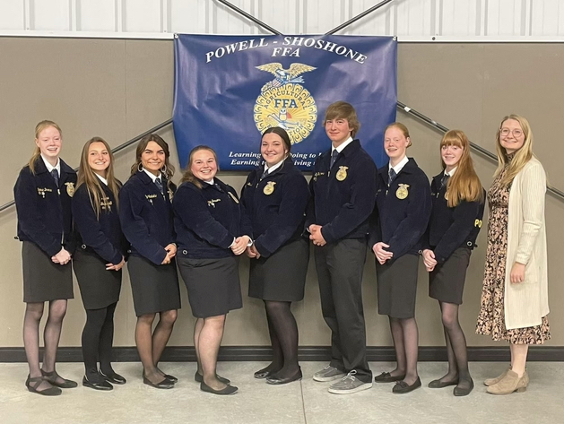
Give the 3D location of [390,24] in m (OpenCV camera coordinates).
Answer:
(0.72, -1.24, 4.20)

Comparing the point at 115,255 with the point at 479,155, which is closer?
the point at 115,255

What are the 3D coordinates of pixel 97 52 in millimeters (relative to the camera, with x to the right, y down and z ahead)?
(-1212, -1048, 4156)

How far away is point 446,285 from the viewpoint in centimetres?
360

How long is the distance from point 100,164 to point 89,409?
1329 millimetres

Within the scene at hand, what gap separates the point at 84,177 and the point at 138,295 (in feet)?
2.39

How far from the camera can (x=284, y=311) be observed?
3775 mm

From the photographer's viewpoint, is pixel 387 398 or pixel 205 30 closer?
pixel 387 398

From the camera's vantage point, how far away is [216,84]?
4.14m

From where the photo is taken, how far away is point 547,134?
422 centimetres

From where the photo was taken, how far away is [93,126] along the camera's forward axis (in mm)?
4184

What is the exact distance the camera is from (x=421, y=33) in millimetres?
4195

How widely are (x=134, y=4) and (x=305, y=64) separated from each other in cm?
119

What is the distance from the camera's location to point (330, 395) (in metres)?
3.54

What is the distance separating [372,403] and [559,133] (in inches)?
87.3

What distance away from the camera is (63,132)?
13.7 ft

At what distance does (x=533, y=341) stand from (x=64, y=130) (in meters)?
3.18

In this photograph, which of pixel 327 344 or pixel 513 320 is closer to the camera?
pixel 513 320

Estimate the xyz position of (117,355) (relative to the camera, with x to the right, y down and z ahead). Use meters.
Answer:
(-1.09, 0.96, 4.22)

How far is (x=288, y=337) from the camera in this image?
12.3ft

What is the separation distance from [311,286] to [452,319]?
3.36 feet
